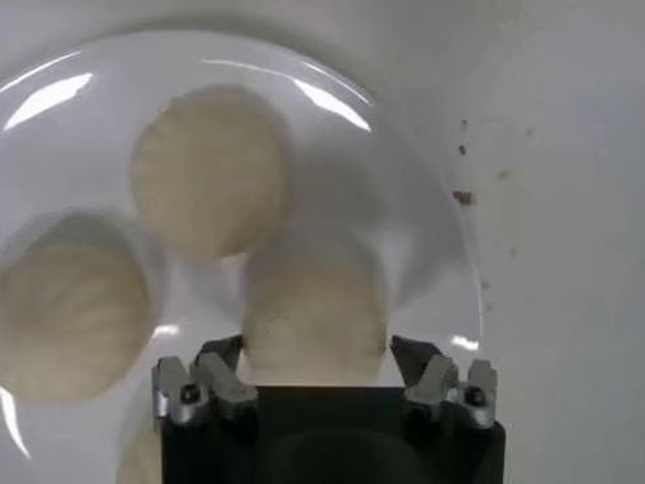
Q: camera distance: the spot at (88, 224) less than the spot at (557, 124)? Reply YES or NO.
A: YES
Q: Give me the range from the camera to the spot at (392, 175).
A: It's roughly 24.4 cm from the lens.
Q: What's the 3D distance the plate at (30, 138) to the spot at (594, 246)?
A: Looks like 33.4 cm.
